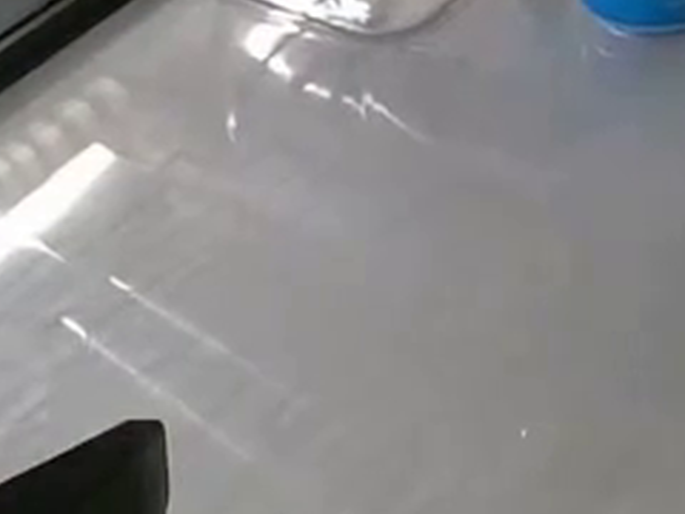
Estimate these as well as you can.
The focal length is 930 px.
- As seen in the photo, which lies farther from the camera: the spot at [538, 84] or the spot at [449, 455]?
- the spot at [538, 84]
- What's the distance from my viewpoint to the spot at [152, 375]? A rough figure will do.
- 31 cm
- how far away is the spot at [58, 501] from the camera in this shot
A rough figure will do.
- 8 cm
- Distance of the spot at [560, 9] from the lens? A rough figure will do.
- 41 cm
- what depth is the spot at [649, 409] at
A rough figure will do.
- 27 cm
